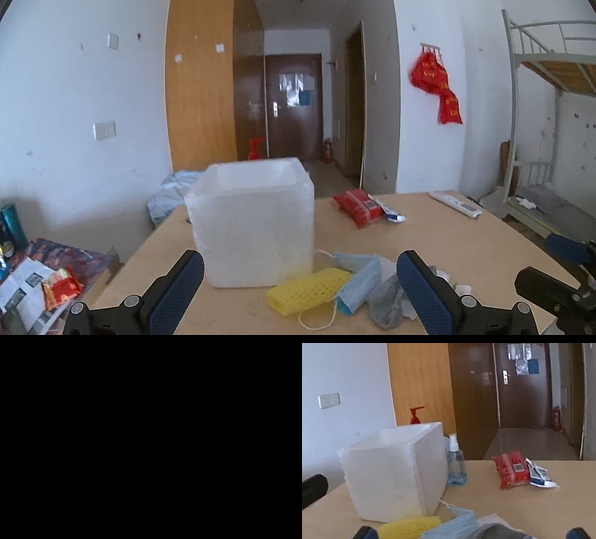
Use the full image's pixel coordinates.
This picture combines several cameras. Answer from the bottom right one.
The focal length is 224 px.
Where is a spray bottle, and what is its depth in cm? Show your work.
Pixel: (457, 464)
Endpoints: (457, 434), (457, 485)
Apparent span = 485 − 434 = 51 px
Physical span ≈ 12.6 cm
Depth = focal length × physical span / apparent span = 224 × 12.6 / 51 = 55.3 cm
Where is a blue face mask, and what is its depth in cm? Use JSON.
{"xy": [451, 535], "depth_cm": 33.5}
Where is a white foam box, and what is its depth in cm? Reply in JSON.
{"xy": [397, 484], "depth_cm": 37.6}
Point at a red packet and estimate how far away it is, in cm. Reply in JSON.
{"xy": [509, 469], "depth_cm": 52.3}
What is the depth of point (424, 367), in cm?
172.2
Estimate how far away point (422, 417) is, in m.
1.898
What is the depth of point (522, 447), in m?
3.124
